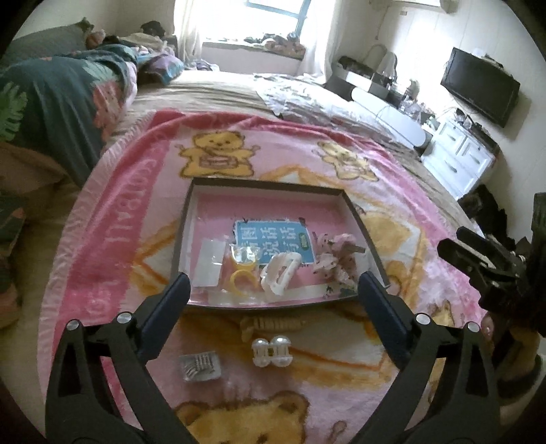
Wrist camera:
**How far does the camera sit from the pink floral bow clip at [336, 256]?**
30.1cm

**Which is nearer to us in this shot, the shallow cardboard box at [266, 186] or the small silver packet at [200, 365]?**
The small silver packet

**In this picture, how far from the camera is the spot at [202, 188]?**
36.1cm

